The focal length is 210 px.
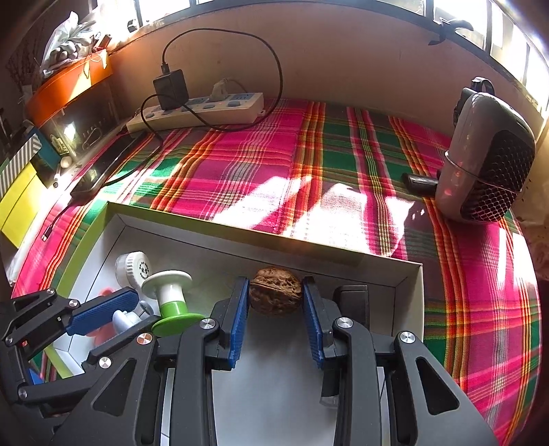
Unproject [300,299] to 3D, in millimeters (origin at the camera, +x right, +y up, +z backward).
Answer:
(14, -37, -107)

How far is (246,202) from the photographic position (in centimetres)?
17.9

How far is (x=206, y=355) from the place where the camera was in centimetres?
6.5

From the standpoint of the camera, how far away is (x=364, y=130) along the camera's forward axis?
0.257 meters

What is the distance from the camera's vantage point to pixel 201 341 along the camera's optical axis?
67 millimetres

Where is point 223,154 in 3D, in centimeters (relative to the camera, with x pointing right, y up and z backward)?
(-5.7, 8.7, -22.7)

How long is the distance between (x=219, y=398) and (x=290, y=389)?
0.043 metres

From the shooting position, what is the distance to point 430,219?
0.161m

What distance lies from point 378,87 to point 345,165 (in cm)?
21.6

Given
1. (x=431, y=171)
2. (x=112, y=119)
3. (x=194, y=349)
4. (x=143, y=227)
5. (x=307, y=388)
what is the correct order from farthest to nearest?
(x=112, y=119) → (x=431, y=171) → (x=143, y=227) → (x=307, y=388) → (x=194, y=349)

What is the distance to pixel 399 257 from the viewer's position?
0.464 feet

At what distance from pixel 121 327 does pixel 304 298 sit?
0.110 m

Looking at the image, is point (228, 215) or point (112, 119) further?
point (112, 119)

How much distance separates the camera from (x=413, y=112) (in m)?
0.281

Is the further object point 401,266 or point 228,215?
point 228,215

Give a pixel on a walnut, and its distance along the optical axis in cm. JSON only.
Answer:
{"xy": [275, 291], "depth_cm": 10.7}

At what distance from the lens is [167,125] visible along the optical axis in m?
0.285

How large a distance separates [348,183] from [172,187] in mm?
176
